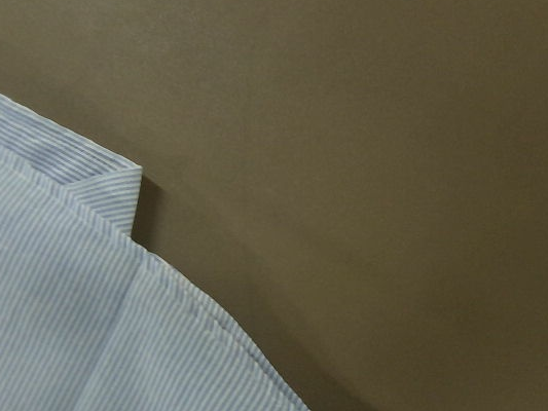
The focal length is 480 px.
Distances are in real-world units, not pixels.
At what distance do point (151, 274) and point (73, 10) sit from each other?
0.14 metres

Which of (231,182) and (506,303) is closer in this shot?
(506,303)

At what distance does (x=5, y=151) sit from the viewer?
0.20 m

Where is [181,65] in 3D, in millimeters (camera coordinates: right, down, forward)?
(-43, -65, 220)

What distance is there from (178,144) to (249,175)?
1.43 inches

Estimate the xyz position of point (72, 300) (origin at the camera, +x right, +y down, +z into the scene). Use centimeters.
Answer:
(-8.2, 3.9, 18.9)

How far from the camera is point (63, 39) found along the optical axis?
0.23 metres

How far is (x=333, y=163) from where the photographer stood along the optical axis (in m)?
0.20

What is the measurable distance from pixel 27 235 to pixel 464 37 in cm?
19.9

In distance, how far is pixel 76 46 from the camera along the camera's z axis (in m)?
0.23

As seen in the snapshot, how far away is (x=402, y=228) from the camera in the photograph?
7.64 inches

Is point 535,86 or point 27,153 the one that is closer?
point 535,86

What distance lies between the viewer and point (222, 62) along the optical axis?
218 millimetres

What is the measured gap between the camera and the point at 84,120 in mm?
223

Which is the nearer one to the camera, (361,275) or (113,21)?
(361,275)

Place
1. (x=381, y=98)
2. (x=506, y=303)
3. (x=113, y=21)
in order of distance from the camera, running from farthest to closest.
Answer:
(x=113, y=21)
(x=381, y=98)
(x=506, y=303)

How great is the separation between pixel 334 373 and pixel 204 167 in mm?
102

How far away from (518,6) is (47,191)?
0.21m

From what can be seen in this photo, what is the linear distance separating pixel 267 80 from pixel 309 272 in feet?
0.29

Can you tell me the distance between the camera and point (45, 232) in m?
0.19

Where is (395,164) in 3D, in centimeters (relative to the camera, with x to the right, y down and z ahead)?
(5.0, -1.7, 19.9)

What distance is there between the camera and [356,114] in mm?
205

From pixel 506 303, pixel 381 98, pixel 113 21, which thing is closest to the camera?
pixel 506 303
